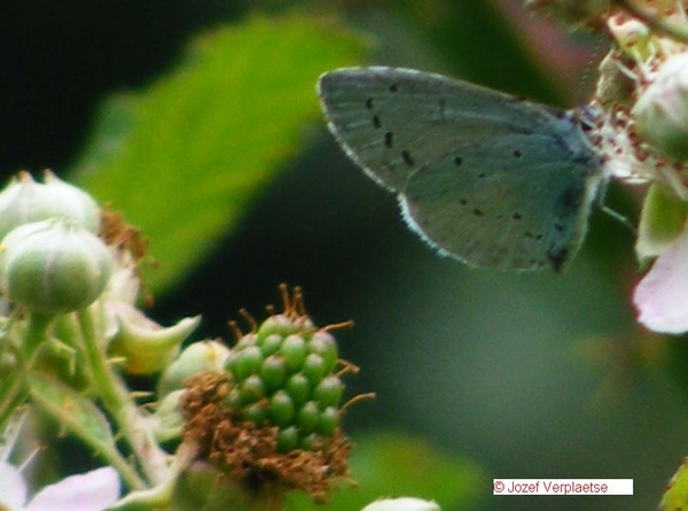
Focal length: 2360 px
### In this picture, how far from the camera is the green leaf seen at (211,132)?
~19.0 centimeters

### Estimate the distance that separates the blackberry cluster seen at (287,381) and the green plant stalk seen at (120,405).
~1.1 centimeters

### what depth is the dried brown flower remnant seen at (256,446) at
~13.9 centimeters

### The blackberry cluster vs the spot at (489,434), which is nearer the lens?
The blackberry cluster

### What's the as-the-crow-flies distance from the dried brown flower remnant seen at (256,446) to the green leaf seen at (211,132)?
~5.6 centimeters

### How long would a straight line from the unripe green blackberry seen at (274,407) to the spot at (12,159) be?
~10.9 centimeters

